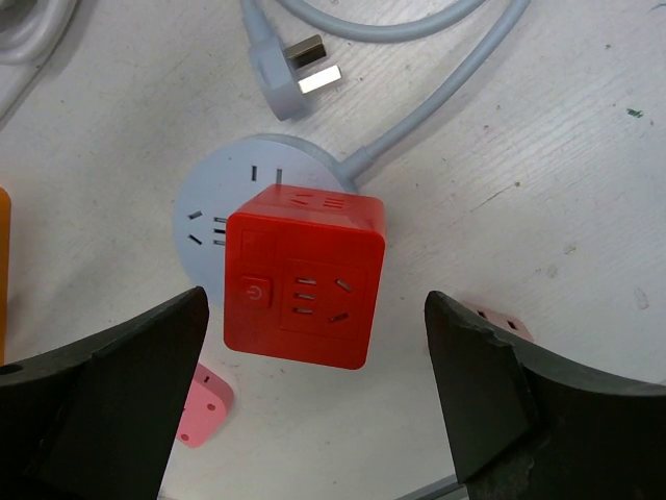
1. left or right: which way must the pink plastic plug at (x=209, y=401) shift to be centred horizontally in the frame?
right
2. Which side of the image should the orange power strip move toward to become horizontally centred?
right
3. For the red cube adapter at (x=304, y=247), the stationary target, which direction must the orange power strip be moved horizontally in the image?
right
4. If the gripper picked up the orange power strip, would it bring it closer to the camera or farther from the camera to place it at the red cube adapter?
closer
5. camera-relative depth of the pink plastic plug versus the red cube adapter: closer or farther?
farther
6. Using the orange power strip as the origin, is the pink plastic plug up or down along the image's vertical axis?
down
7. To get to the pink plastic plug, does the red cube adapter need to travel up or down in the frame?
down
